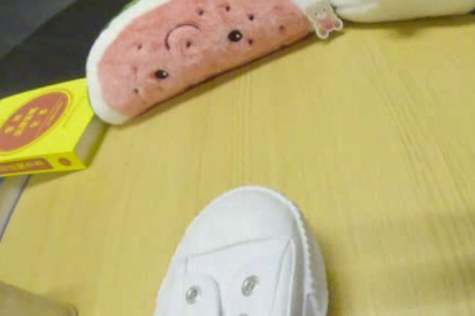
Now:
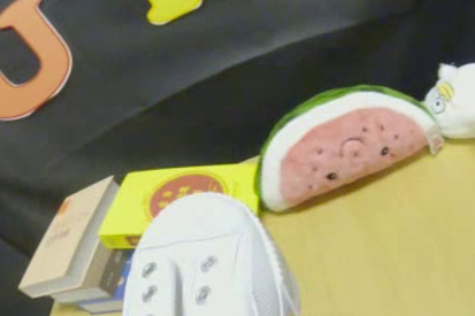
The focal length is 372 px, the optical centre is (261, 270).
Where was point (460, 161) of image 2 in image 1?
[368, 49]
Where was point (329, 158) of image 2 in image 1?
[151, 51]
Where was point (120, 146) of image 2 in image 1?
[10, 74]
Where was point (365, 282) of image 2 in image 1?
[160, 219]
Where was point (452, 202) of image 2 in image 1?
[324, 102]
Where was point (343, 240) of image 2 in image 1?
[162, 160]
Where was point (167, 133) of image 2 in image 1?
[53, 54]
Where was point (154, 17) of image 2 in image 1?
out of view
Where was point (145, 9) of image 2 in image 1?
out of view
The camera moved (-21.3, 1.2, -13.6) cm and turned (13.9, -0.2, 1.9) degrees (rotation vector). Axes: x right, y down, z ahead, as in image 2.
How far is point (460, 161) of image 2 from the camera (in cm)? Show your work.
Same point in image 1: (368, 49)
Lens distortion: too large to triangulate
Estimated depth ≈ 49.8 cm
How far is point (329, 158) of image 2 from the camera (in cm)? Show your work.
Same point in image 1: (151, 51)
Lens distortion: too large to triangulate
Estimated depth ≈ 48.8 cm
